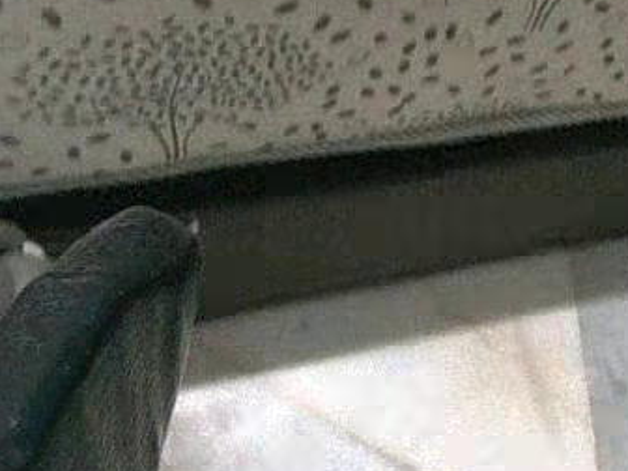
Q: Looking at this photo, what's the depth of the spot at (146, 128)?
A: approximately 29.7 centimetres
Q: Range to the spot at (133, 221)?
A: approximately 9.2 centimetres
Q: More than 4 centimetres between the camera and the spot at (92, 371)? Answer yes or no.
A: yes
Q: Not the pixel distance, the real one: how far is the spot at (133, 221) from the spot at (240, 438)?
A: approximately 45.7 centimetres
Q: Relative to the camera, is the spot at (623, 83) farther off than the spot at (455, 404)? Answer yes or no.
A: no
Q: Distance to the spot at (240, 438) exceeds distance to the spot at (413, 109) by how much?
A: approximately 19.7 centimetres
